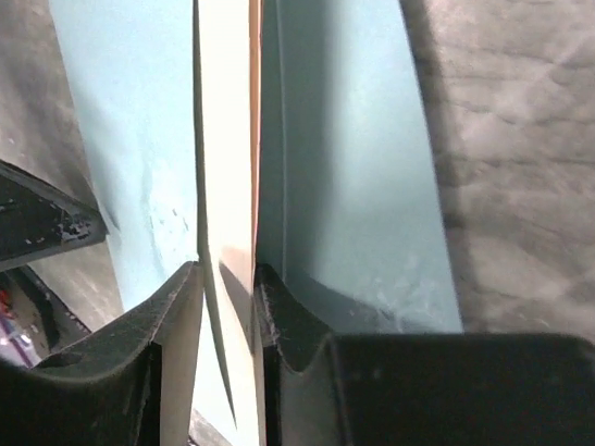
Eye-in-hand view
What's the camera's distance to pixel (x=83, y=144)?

7.8 in, roughly.

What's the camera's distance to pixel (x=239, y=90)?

4.5 in, roughly.

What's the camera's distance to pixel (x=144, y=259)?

8.0 in, roughly.

